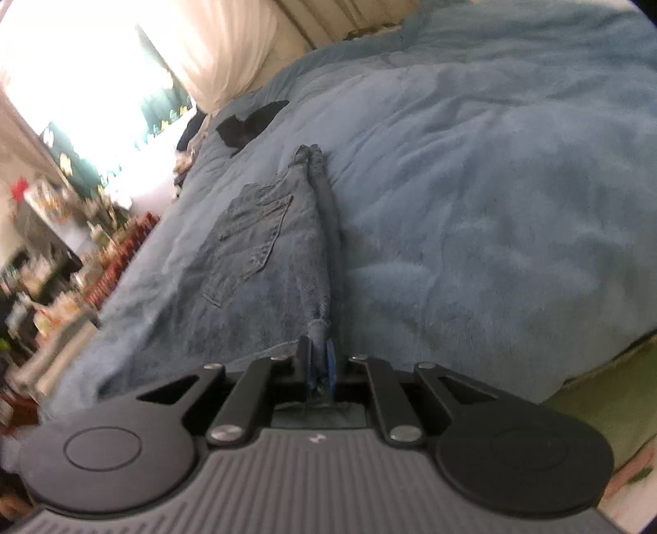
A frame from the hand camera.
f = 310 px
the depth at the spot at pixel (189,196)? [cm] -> 88.8
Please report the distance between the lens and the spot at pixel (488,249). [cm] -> 15.4
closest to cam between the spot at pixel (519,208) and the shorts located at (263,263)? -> spot at pixel (519,208)
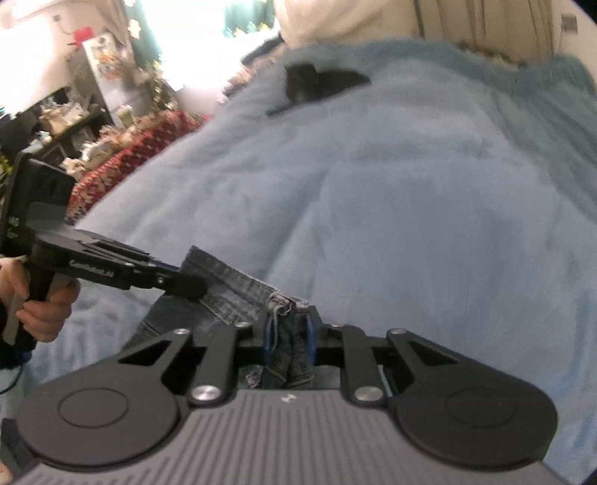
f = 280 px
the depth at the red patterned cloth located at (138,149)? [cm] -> 119.9
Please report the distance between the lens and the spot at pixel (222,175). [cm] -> 49.6
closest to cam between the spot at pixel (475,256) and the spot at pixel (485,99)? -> spot at pixel (475,256)
